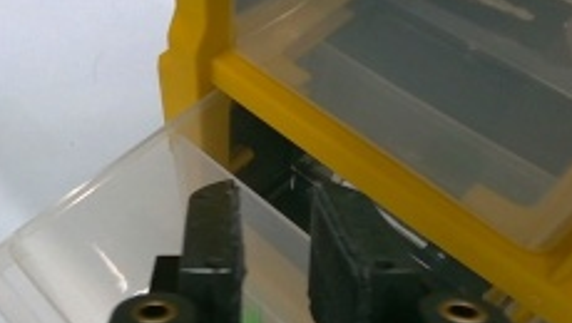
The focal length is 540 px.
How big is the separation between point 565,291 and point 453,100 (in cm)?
5.4

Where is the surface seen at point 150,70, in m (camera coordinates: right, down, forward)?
(-0.091, -0.060, 0.357)

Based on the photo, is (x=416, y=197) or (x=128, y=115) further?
(x=128, y=115)

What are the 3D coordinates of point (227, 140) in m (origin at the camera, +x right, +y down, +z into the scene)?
(-0.024, -0.008, 0.214)

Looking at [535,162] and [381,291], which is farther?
[535,162]

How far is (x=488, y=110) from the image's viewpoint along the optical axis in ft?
0.45

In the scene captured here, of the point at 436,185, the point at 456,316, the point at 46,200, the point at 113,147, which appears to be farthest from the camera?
the point at 113,147

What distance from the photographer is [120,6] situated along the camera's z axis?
400 millimetres

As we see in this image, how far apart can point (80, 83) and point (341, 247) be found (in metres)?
0.30

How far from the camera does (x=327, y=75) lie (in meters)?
0.16

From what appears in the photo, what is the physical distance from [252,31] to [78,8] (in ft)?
0.89

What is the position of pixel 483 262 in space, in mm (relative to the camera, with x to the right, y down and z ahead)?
(52, 27, 148)

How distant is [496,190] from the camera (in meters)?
0.14

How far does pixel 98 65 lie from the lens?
1.170 feet

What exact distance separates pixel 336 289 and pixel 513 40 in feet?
0.24

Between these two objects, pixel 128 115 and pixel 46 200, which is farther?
pixel 128 115

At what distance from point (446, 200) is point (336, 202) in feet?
0.20

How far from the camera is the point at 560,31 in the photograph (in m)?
0.12

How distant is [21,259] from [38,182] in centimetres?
15.7

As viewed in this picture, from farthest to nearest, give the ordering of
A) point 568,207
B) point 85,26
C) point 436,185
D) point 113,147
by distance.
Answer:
point 85,26
point 113,147
point 436,185
point 568,207

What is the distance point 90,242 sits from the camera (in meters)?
0.17

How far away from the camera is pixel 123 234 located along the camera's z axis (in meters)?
0.18

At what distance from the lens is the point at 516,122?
13.2 centimetres
